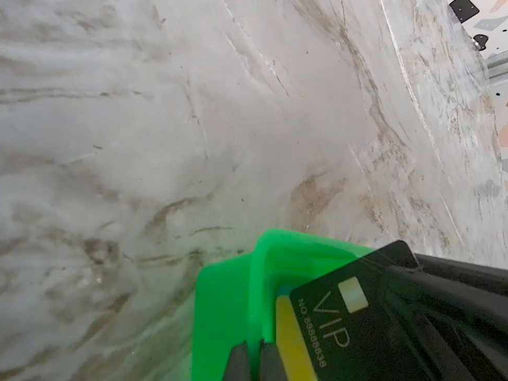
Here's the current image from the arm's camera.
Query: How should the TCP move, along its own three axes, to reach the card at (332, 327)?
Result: 3.0 cm right; 2.3 cm down; 3.0 cm forward.
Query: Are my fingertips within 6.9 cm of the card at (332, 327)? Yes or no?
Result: Yes.
